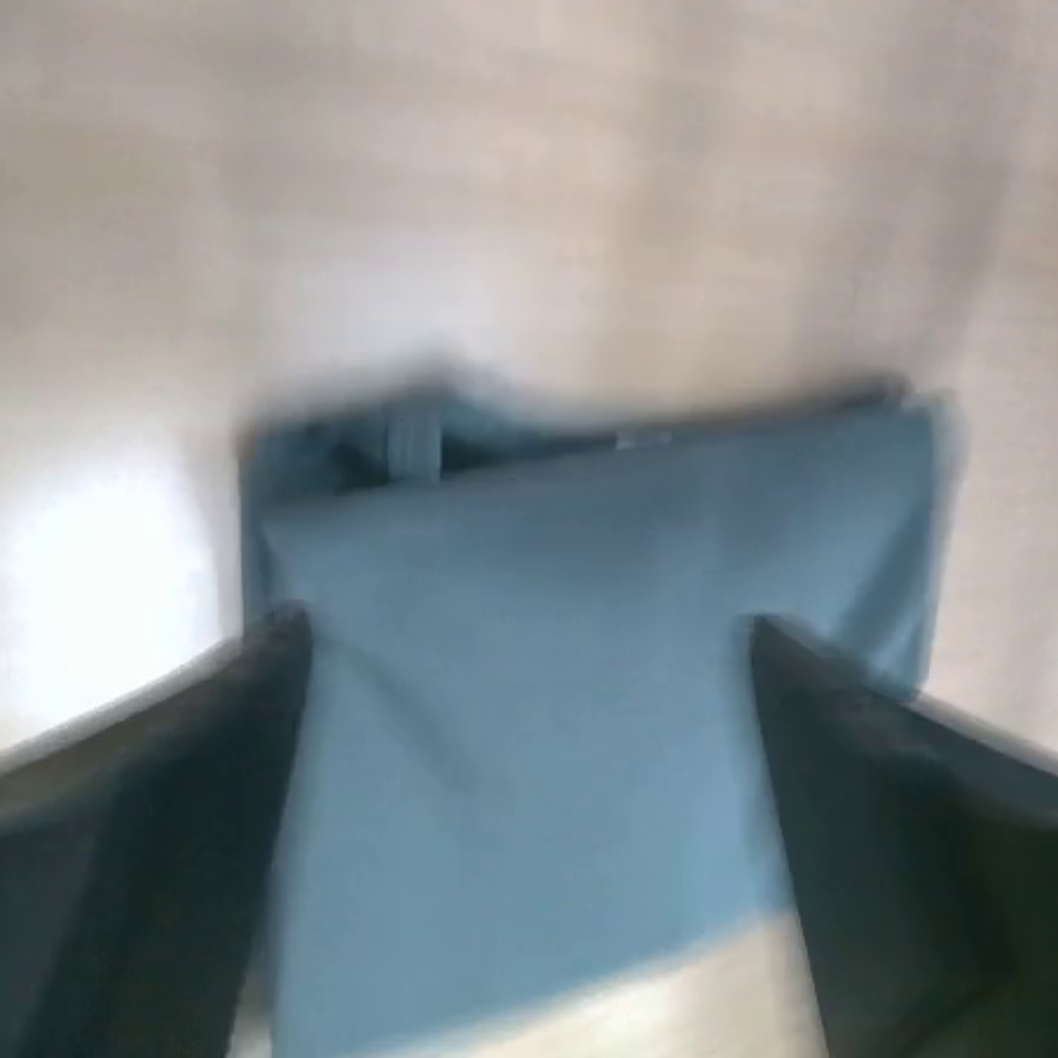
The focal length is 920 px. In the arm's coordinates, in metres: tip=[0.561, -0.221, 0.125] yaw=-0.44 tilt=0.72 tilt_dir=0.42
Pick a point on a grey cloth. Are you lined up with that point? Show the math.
Grey cloth: at (532, 801)
Spot straight below the gripper: (339, 451)
Error right in the picture ~ 0.047 m
Error up in the picture ~ -0.117 m
Picture right, in the arm's axes = (cos(yaw), sin(yaw)) = (cos(-0.44), sin(-0.44)) = (0.905, -0.426)
Picture up, in the arm's axes = (-sin(yaw), cos(yaw)) = (0.426, 0.905)
Move = error right * picture right + error up * picture up = 0.047 * (0.905, -0.426) + (-0.117) * (0.426, 0.905) = (-0.007, -0.126) m
New position = tip + move = (0.561, -0.221) + (-0.007, -0.126) = (0.554, -0.347) m
Length of the move = sqrt((-0.007)**2 + (-0.126)**2) = 0.126 m
Lined up (within 0.02 m)? 0.126 >= 0.02, so no
